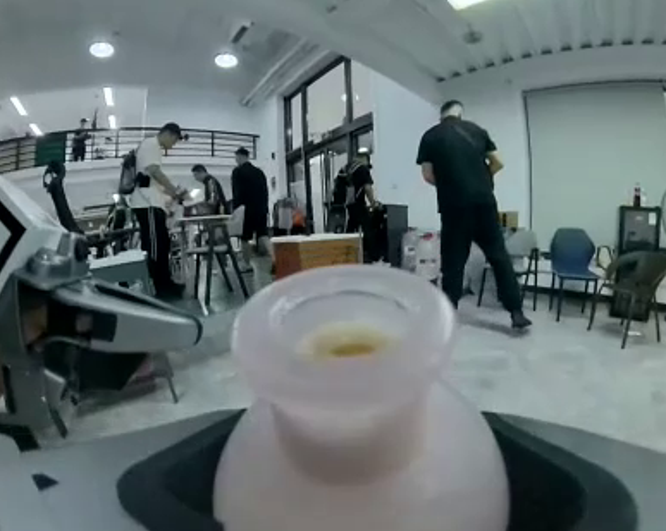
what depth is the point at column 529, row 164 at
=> 255.7 cm
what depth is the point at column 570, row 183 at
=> 220.9 cm
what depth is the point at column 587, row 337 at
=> 130.7 cm
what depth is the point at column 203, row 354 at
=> 168.4 cm
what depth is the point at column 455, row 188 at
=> 163.0 cm
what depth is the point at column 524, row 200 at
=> 260.2 cm
